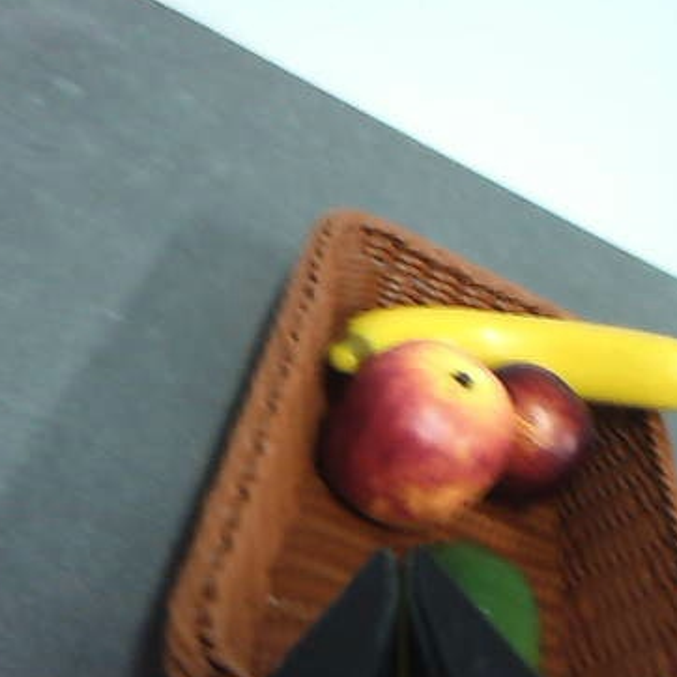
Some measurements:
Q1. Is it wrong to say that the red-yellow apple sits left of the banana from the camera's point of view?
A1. no

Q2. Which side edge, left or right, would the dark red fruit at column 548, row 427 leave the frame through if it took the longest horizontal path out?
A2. left

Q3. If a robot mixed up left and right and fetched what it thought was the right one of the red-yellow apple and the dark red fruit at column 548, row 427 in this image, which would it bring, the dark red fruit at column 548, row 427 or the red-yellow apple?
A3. the red-yellow apple

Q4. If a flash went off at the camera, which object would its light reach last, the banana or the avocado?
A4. the banana

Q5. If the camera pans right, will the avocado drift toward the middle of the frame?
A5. yes

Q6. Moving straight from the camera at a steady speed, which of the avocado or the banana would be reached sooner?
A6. the avocado

